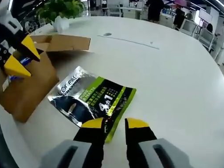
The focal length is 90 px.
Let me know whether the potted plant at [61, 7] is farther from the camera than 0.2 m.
yes
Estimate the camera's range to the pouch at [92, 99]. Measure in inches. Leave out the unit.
6.9
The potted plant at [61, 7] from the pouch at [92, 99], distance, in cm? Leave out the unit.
66.1
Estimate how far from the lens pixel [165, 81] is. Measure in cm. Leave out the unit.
20.6
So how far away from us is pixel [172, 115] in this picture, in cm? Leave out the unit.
14.7
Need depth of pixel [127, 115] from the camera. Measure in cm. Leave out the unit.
15.6
